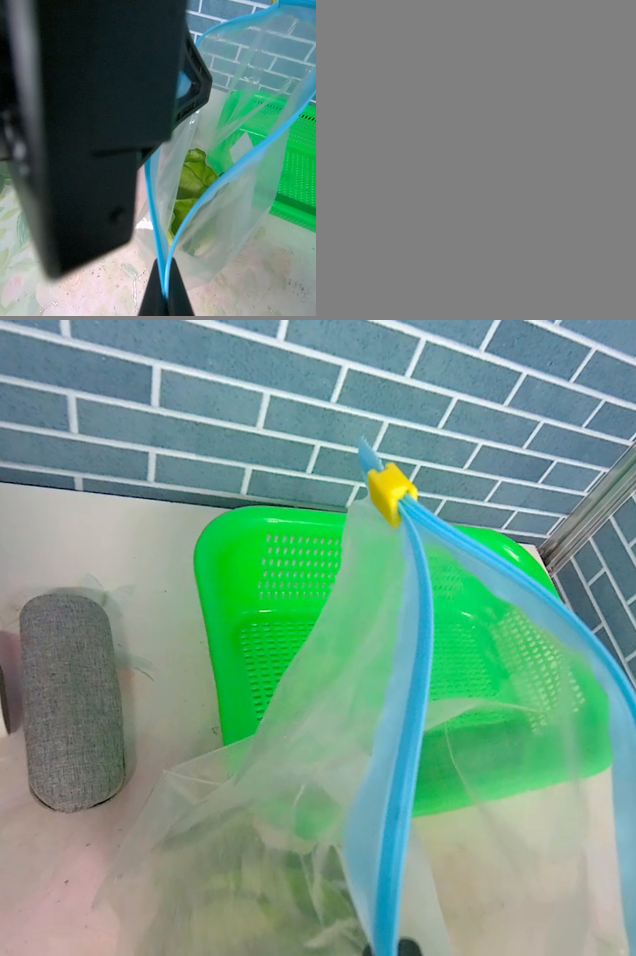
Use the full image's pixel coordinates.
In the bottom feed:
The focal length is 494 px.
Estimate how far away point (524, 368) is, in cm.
51.0
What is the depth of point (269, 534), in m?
0.43
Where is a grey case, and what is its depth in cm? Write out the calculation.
Location: (71, 700)
Edges: (60, 589), (81, 809)
Apparent size = √((81 − 60)² + (809 − 589)²) = 221 px
Actual size ≈ 16.1 cm
Depth = focal length × actual size / apparent size = 494 × 16.1 / 221 = 36.0 cm
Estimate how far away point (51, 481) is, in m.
0.47
